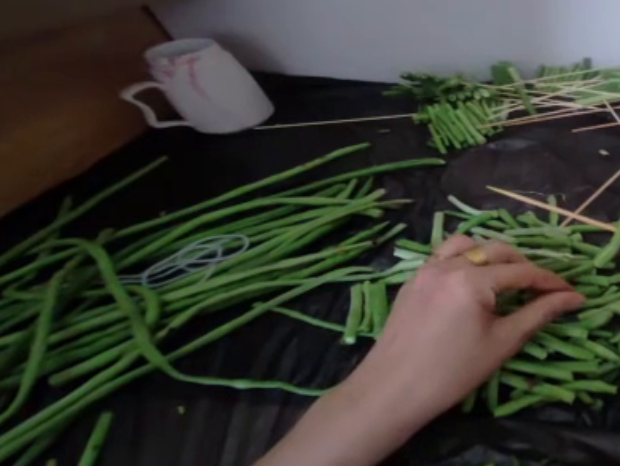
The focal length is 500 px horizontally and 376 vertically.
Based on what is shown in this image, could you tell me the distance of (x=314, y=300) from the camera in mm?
414

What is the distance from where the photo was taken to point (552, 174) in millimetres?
427

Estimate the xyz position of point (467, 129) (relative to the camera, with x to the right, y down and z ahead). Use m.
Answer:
(0.144, -0.138, 0.507)

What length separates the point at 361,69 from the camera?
641mm

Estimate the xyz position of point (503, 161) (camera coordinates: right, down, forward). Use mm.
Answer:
(171, -88, 471)

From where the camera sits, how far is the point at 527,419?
0.279 m

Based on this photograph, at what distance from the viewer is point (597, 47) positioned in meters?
0.497

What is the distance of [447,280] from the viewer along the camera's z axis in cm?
25.8

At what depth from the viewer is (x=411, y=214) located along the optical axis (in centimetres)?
45.1

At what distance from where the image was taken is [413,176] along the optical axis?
0.499 metres

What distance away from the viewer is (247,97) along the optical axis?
639mm

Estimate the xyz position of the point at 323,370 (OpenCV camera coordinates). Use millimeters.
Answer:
(11, 114, 369)
